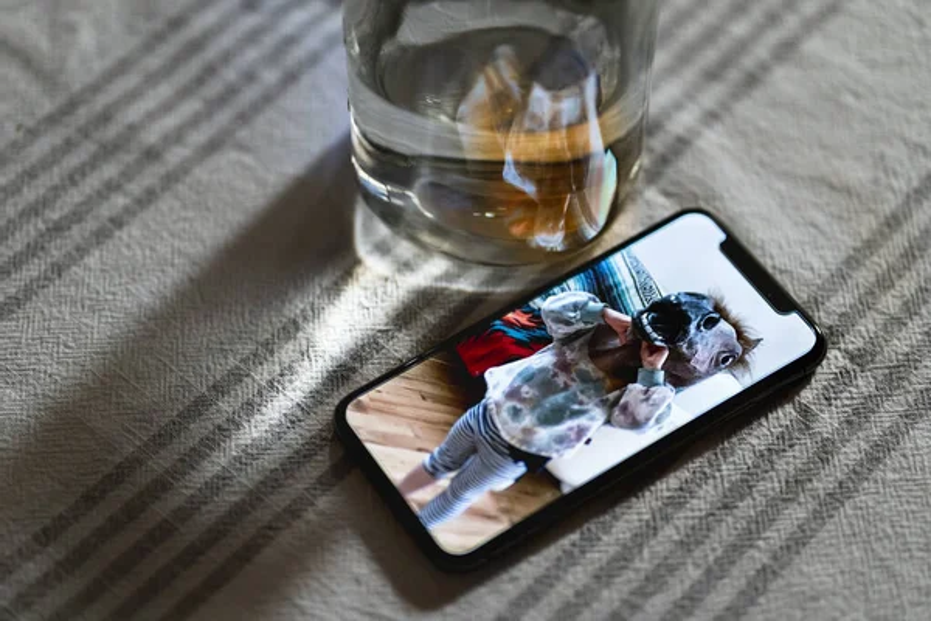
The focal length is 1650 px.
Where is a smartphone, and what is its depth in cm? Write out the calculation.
Location: (577, 387)
Edges: (377, 485), (778, 284)
Span in pixels = √((778 − 377)² + (485 − 284)²) = 449 px
True span ≈ 13.2 cm
Depth = focal length × true span / span in pixels = 1650 × 13.2 / 449 = 48.5 cm
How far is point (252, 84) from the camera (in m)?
0.570
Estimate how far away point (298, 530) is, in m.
0.473
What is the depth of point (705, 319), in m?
0.496
